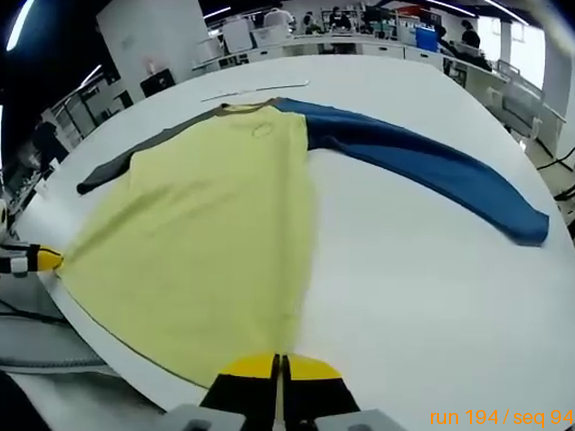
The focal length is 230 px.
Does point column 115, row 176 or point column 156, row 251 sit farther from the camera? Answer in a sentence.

Of point column 115, row 176 and point column 156, row 251, the camera is farther from point column 115, row 176.

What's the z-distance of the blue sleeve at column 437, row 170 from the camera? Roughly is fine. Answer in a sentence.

The blue sleeve at column 437, row 170 sits 8 inches from the camera.

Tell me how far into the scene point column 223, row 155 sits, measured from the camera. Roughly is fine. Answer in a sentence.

In this image, the depth of point column 223, row 155 is roughly 11 inches.

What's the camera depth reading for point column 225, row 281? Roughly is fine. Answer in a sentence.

The distance from the camera to point column 225, row 281 is 6 inches.

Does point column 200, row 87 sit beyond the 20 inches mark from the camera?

yes

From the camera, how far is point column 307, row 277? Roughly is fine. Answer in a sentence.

The estimated depth of point column 307, row 277 from the camera is 6 inches.

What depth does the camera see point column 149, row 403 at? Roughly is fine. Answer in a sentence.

The camera is separated from point column 149, row 403 by 4 inches.

